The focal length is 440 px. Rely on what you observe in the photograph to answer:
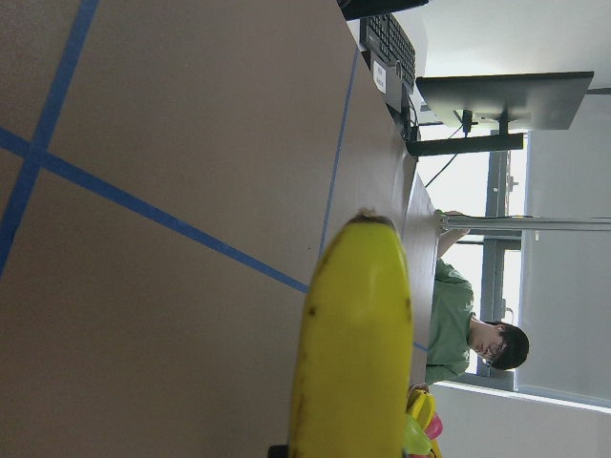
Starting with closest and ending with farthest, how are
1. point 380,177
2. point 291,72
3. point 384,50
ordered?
point 291,72, point 380,177, point 384,50

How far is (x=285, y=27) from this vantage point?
1.635 ft

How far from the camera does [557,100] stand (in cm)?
92.2

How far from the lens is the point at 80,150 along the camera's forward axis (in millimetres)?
279

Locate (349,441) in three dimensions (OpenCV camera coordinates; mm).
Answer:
(12, 56, 118)

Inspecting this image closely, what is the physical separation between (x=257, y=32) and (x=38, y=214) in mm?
290

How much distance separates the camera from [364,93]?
2.385 feet

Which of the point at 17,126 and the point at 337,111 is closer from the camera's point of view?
the point at 17,126

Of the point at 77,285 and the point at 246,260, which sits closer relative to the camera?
the point at 77,285

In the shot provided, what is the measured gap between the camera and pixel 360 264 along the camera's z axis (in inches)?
5.18

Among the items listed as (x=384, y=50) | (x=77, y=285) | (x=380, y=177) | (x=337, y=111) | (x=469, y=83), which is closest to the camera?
(x=77, y=285)

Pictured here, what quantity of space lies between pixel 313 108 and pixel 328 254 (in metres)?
0.457

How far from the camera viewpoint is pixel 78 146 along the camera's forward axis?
27.8 cm

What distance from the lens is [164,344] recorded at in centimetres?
34.9

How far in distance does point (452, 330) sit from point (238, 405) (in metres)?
1.743

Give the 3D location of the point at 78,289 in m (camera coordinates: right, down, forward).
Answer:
(-0.144, 0.037, 0.281)

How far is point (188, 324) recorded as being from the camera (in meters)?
0.373

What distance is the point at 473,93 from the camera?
0.924 meters

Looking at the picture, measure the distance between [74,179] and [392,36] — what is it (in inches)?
41.81

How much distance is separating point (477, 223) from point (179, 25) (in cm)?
114.5

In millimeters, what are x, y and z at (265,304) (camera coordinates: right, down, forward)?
(-43, 80, 481)

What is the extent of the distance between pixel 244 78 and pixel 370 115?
1.222 feet
